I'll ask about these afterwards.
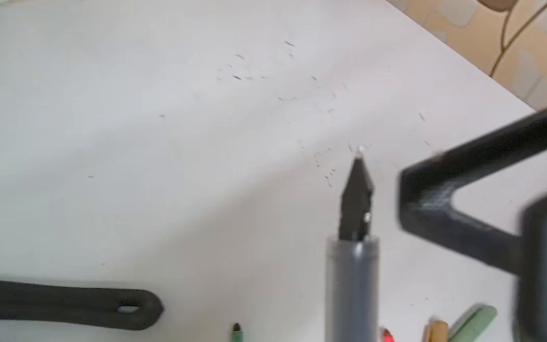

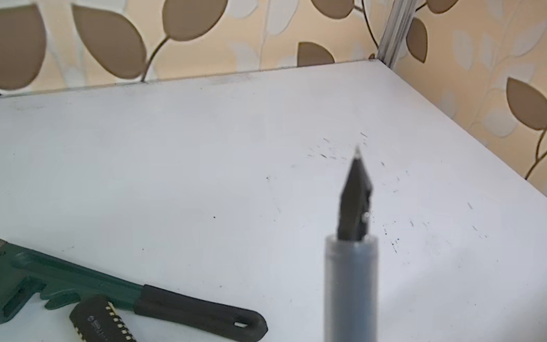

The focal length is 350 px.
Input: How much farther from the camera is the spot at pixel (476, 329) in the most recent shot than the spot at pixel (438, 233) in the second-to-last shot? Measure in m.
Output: 0.234
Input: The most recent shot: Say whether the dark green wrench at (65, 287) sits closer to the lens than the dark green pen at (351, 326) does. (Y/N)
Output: N
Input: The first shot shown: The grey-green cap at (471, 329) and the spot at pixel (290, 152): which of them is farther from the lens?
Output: spot at pixel (290, 152)
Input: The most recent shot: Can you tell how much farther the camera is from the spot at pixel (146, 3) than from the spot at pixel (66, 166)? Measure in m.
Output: 0.116
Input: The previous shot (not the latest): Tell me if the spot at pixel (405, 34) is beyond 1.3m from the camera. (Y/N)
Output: N
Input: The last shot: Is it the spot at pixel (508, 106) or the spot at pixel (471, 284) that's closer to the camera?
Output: spot at pixel (471, 284)
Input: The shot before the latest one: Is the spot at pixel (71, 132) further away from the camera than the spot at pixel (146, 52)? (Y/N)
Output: N
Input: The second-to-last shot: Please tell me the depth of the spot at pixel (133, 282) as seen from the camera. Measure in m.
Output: 0.281
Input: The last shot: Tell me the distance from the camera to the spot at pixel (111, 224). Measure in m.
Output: 0.372
